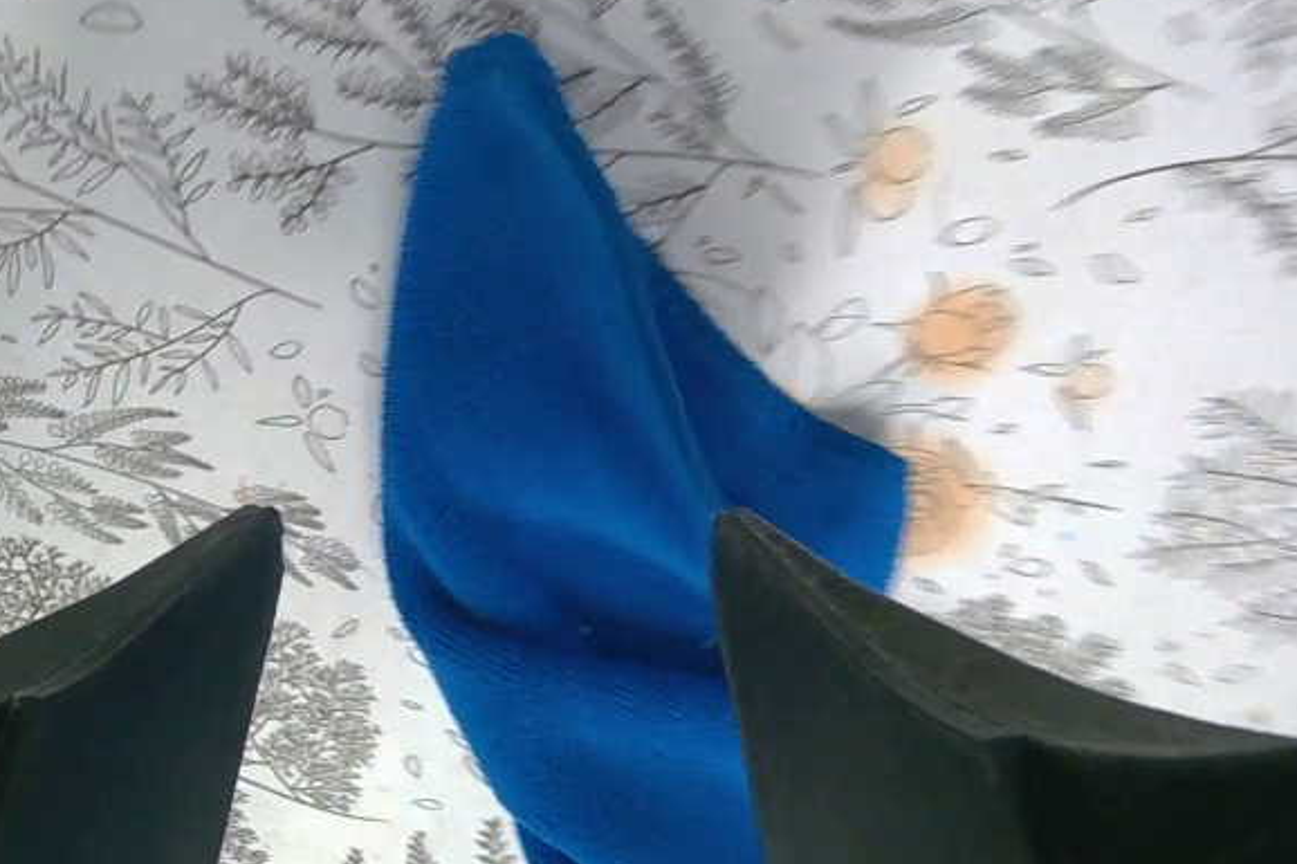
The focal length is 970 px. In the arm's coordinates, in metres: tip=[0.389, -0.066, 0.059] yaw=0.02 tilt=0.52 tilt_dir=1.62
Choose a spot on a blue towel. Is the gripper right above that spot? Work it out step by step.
Blue towel: pixel (589, 425)
Where the gripper would land: (503, 416)
Offset right in the image ≈ 0.017 m
Offset up in the image ≈ -0.001 m
Image right, in the arm's axes = (cos(yaw), sin(yaw)) = (cos(0.02), sin(0.02)) = (1.000, 0.020)
Image up, in the arm's axes = (-sin(yaw), cos(yaw)) = (-0.020, 1.000)
Move = offset right × image right + offset up × image up = 0.017 × (1.000, 0.020) + (-0.001) × (-0.020, 1.000) = (0.017, -0.001) m
Goal = tip + move = (0.389, -0.066) + (0.017, -0.001) = (0.406, -0.067) m
Distance to move = √(0.017² + (-0.001)²) = 0.017 m
Lined up (within 0.02 m)? 0.017 < 0.02, so yes
